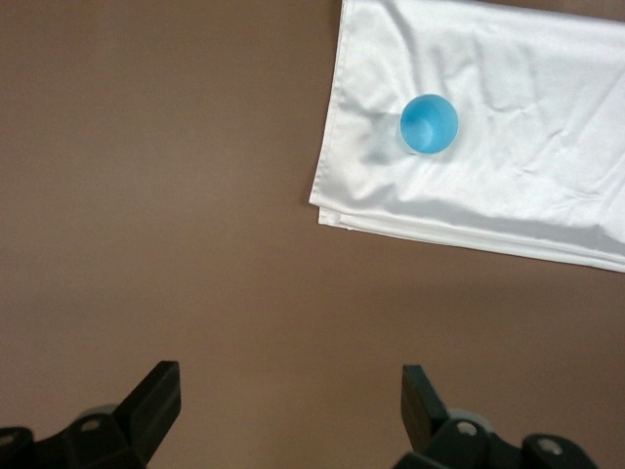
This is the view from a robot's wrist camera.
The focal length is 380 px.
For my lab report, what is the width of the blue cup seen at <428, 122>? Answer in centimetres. 7.8 cm
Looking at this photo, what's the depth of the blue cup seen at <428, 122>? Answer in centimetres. 51.8 cm
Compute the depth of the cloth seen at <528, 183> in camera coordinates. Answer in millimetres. 564 mm
